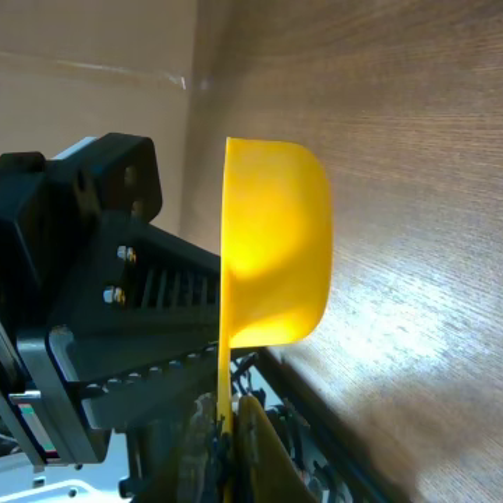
How do I get my jaws over to the yellow scoop at (268, 249)? Need all three directions.
Answer:
0.3 inches to the right, then 1.1 inches up, then 0.9 inches forward
